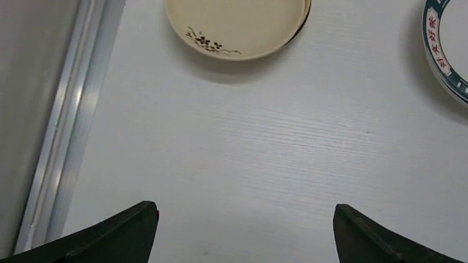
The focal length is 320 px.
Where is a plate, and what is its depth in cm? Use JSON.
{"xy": [231, 16], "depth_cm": 36.2}
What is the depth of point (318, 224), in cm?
33.6
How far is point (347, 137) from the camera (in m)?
0.347
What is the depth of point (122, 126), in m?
0.347
